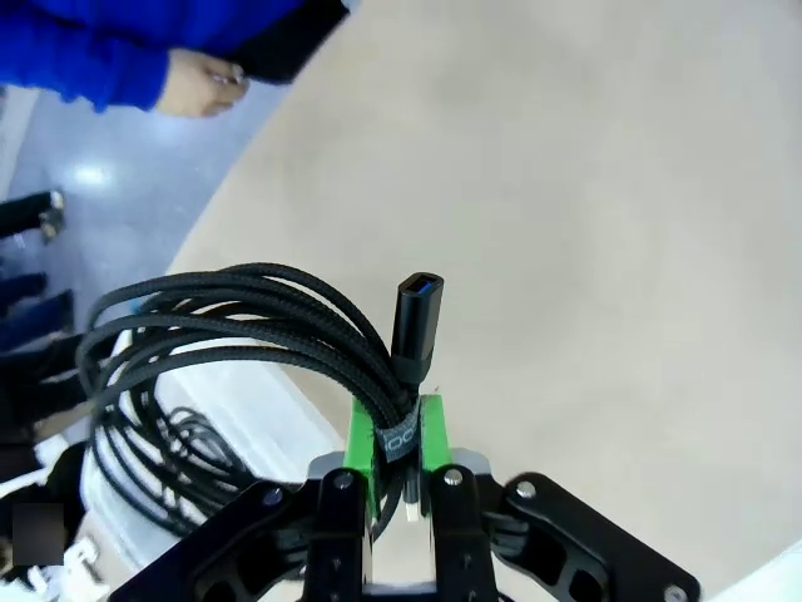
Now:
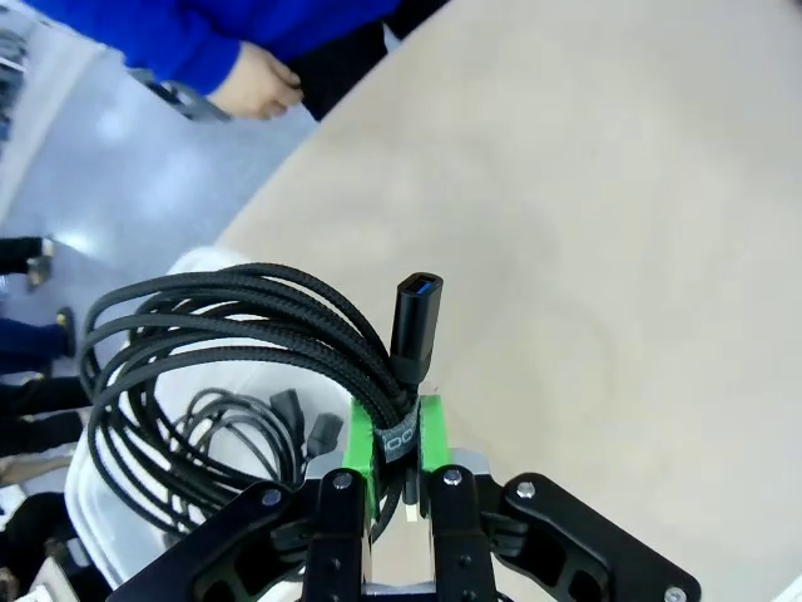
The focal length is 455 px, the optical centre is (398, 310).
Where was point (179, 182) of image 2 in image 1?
[174, 125]
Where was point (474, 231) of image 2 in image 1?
[388, 275]
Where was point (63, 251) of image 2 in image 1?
[73, 201]
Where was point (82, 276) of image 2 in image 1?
[93, 225]
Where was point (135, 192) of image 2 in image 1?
[134, 138]
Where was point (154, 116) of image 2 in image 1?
hidden
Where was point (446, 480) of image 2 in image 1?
on the gripper
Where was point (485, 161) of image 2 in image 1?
[398, 200]
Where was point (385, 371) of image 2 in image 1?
on the gripper
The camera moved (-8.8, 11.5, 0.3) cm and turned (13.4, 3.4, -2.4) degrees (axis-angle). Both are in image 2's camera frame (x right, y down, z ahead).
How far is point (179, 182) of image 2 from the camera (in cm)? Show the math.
Same point in image 1: (174, 125)
Lens distortion: too large to triangulate
Depth ≈ 167.6 cm
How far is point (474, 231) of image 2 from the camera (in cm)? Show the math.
Same point in image 1: (388, 275)
Lens distortion: small
Without the rotation = (388, 275) rotated by (-13.4, -3.4, 2.4) degrees = (360, 381)
Shift in y = 381 - 231 = 150 px
Pixels from centre = 381 - 310 = 71 px
Depth = (focal length * move down - pixels from centre * move ahead) / shift = (455 * 11.5 - 71 * 0.3) / 150 = (5232.5 - 21.3) / 150 = 5211.2 / 150 = 34.7 cm
